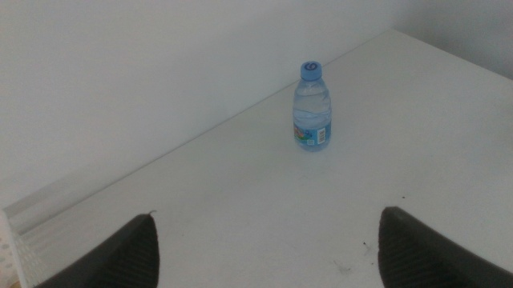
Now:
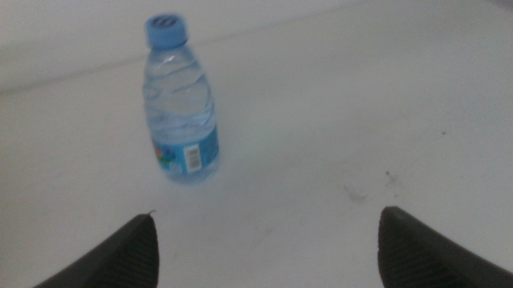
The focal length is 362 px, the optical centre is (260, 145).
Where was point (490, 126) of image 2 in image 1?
[438, 183]
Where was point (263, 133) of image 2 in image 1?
[265, 220]
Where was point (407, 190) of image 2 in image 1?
hidden
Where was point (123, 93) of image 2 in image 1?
[147, 199]
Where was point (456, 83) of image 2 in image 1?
[408, 143]
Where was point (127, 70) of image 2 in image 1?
[143, 174]
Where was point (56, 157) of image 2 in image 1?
hidden
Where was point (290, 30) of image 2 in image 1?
[269, 107]
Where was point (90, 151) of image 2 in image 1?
hidden
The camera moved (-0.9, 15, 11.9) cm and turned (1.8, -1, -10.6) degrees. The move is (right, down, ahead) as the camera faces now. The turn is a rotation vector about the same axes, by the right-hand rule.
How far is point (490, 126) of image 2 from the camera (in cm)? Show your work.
Match in image 1: (438, 183)
Lens distortion: small
Without the rotation = (438, 183) rotated by (-1.8, 1, 10.6) degrees = (436, 228)
Parallax in y = 228 - 126 = 102 px
Pixels from centre = 228 - 145 = 83 px
Depth = (focal length * move down - pixels from centre * move ahead) / parallax = (362 * 15 - 83 * 11.9) / 102 = (5430 - 987.7) / 102 = 4442.3 / 102 = 43.6 cm
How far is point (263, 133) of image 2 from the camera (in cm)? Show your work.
Match in image 1: (265, 220)
Lens distortion: small
Without the rotation = (265, 220) rotated by (-1.8, 1, 10.6) degrees = (256, 232)
Parallax in y = 232 - 133 = 99 px
Pixels from centre = 232 - 145 = 87 px
Depth = (focal length * move down - pixels from centre * move ahead) / parallax = (362 * 15 - 87 * 11.9) / 99 = (5430 - 1035.3) / 99 = 4394.7 / 99 = 44.4 cm
